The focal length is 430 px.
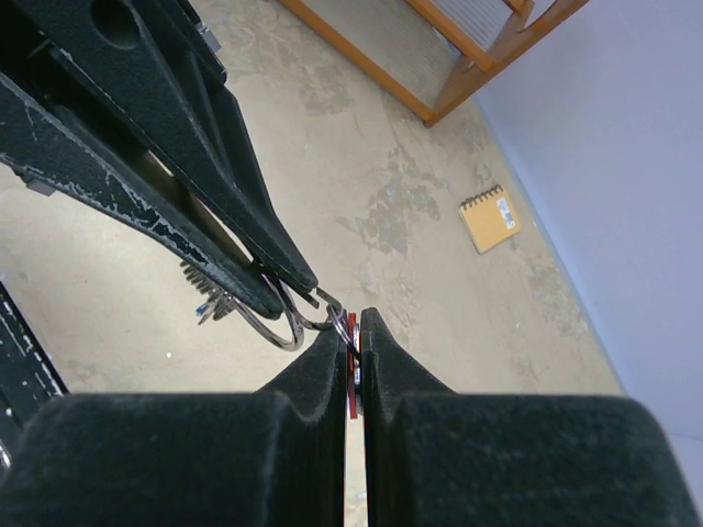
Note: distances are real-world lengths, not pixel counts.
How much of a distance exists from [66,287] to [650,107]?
2.455 feet

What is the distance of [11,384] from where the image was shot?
413mm

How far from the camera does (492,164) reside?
28.92 inches

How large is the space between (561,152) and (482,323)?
12.17 inches

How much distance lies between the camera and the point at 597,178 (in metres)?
0.672

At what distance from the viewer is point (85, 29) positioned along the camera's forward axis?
8.5 centimetres

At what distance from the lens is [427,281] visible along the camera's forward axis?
64.1 centimetres

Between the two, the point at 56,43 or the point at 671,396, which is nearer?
the point at 56,43

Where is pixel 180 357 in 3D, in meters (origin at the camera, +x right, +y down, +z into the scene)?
(-0.201, 0.100, 0.485)

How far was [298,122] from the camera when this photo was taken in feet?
1.950

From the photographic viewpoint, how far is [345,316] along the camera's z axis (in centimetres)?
13.0

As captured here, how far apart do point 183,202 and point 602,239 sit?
0.751 metres

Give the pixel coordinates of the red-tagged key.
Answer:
[352,379]

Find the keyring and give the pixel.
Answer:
(281, 325)

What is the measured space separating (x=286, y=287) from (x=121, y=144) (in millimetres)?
57

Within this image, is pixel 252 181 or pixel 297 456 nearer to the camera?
pixel 297 456

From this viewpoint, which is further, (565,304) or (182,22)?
(565,304)

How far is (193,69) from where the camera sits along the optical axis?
0.126 metres

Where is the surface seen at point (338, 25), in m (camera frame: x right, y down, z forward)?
(-0.030, -0.368, 0.646)
